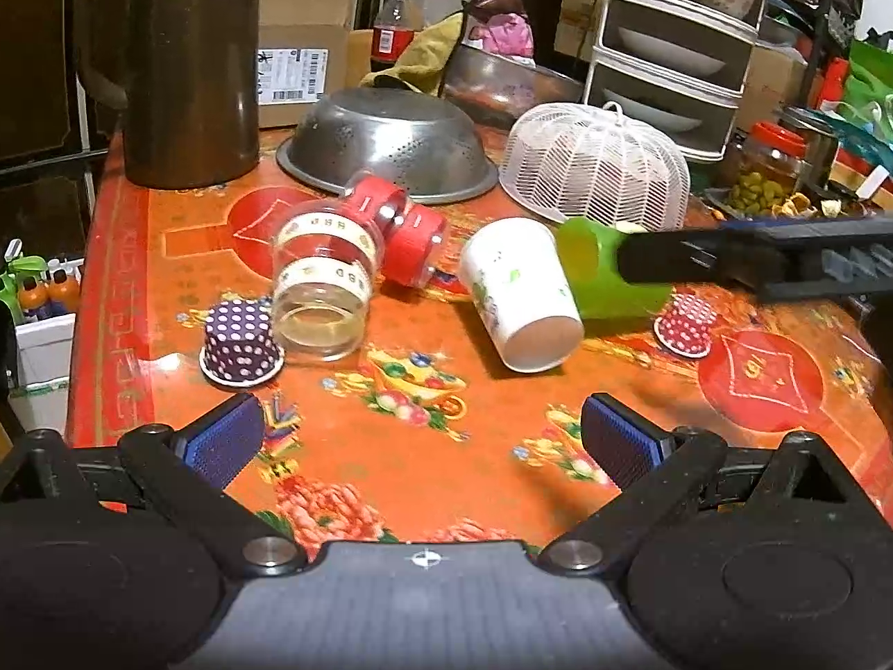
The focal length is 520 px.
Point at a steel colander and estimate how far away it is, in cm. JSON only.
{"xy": [415, 139], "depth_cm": 49.9}
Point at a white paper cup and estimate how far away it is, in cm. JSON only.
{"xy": [511, 271], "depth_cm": 30.2}
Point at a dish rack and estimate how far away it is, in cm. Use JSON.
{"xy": [669, 58], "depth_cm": 59.2}
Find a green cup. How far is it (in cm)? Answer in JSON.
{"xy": [585, 243], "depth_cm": 33.2}
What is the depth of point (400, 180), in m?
0.49
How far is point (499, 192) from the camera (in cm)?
55.1
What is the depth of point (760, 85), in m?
0.83
